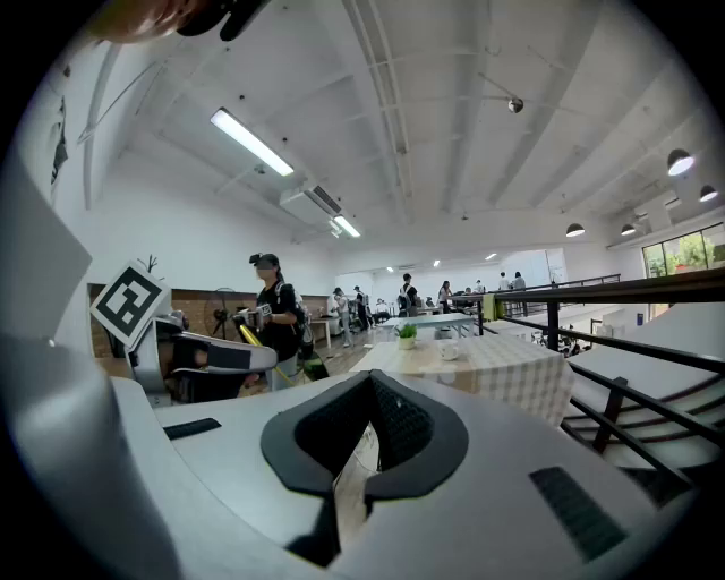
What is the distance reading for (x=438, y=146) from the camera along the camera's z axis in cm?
174.1

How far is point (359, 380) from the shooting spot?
97mm

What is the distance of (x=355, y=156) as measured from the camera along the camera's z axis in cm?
185.3

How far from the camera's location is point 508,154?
164.7cm

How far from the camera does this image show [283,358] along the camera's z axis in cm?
103.7

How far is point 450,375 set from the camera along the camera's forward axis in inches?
20.30

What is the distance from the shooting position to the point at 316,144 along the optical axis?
1582 millimetres

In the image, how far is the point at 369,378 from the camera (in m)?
0.100

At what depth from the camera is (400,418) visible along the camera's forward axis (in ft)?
0.246
